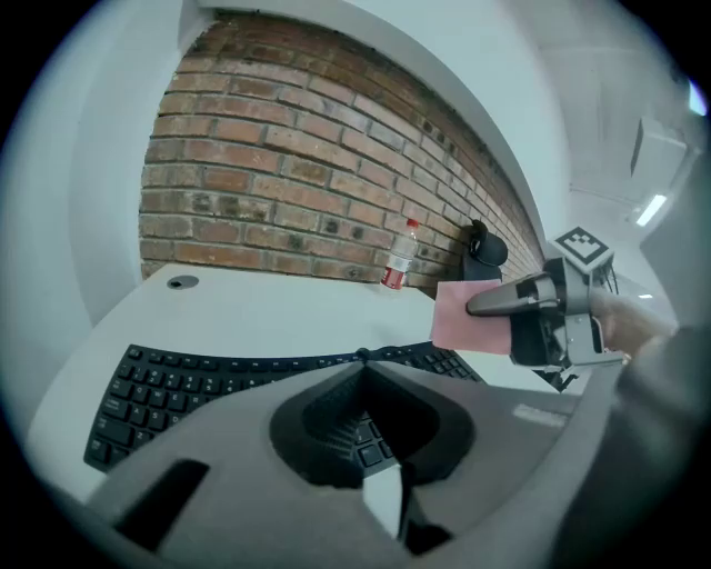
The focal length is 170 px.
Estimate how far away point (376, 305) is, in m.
0.417
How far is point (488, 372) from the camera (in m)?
0.256
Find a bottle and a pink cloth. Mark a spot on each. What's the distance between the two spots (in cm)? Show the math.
Bottle: pixel (403, 251), depth ≈ 42.8 cm
Pink cloth: pixel (456, 330), depth ≈ 19.0 cm
Offset across the image ≈ 14.3 cm
Depth offset = 42.8 - 19.0 = 23.8 cm
Distance = √(offset across the image² + depth offset²) = √(14.3² + 23.8²) = 27.8 cm
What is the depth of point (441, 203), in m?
0.557
